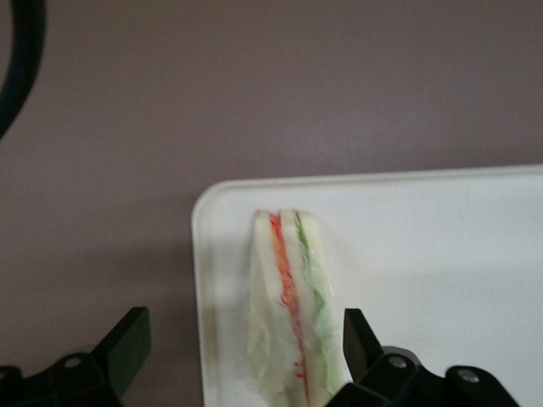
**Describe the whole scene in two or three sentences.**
A sandwich with red and green fillings, apparently in clear wrapping, lies near the left edge of a white tray. The tray sits on a plain brownish surface, and two black gripper fingers reach in from the bottom of the view. Part of a dark curved object shows in the top left corner.

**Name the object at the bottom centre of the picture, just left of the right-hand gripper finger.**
A wrapped sandwich

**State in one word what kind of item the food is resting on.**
Tray

**Find the real distance, not the image one, between the surface at [165, 70] and the sandwich @ [288, 315]. [cm] A rough figure will do.**
~22 cm

**How much distance separates the camera from the sandwich @ [288, 315] in cm? A rough figure will do.**
~20 cm

